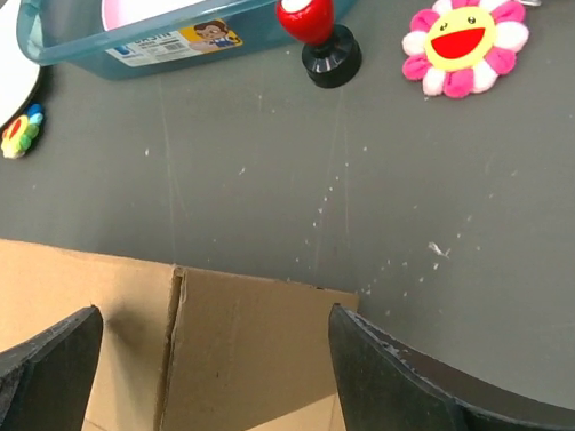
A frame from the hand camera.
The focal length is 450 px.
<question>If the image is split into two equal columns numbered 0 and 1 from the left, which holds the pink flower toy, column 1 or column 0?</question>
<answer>column 1</answer>
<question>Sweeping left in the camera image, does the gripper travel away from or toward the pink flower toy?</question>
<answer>away from</answer>
